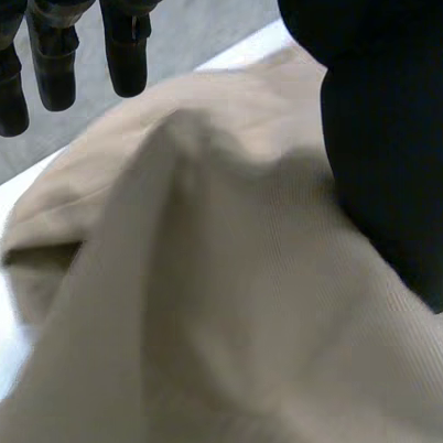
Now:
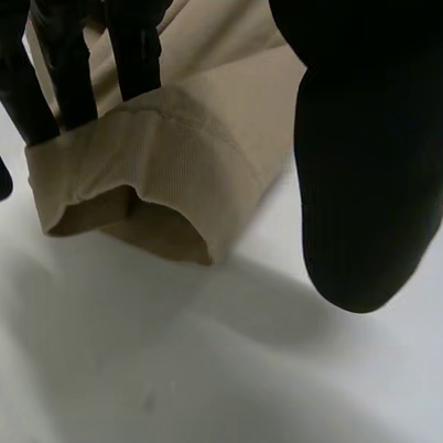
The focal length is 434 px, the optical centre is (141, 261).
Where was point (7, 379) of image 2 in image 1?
out of view
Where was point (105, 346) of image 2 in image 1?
out of view
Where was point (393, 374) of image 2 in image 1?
out of view
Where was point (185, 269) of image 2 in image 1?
out of view
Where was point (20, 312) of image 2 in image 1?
out of view
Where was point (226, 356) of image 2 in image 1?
out of view
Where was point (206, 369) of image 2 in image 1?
out of view
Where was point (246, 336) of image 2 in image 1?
out of view
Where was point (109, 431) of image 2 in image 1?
out of view
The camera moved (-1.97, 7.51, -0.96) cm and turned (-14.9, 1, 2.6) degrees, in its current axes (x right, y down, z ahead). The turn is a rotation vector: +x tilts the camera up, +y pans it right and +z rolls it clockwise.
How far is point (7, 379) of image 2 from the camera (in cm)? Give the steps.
In image 1: out of view, so can't triangulate
Depth ≈ 15.7 cm
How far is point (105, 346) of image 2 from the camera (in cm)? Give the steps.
In image 1: out of view, so can't triangulate
Depth ≈ 14.9 cm
